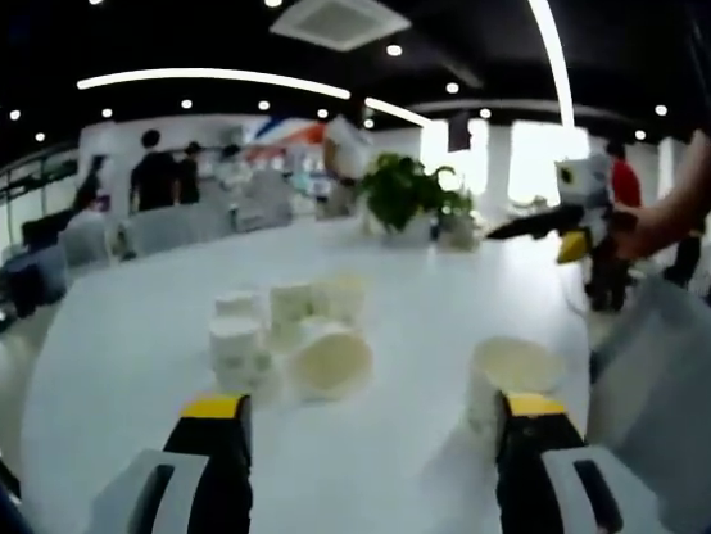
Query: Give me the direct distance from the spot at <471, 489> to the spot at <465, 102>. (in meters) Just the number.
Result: 5.314
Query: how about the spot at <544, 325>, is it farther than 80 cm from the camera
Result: no
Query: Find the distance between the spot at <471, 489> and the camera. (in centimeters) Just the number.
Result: 14.6
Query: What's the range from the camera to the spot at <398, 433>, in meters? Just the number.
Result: 0.215
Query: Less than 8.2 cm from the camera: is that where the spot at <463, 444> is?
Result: no
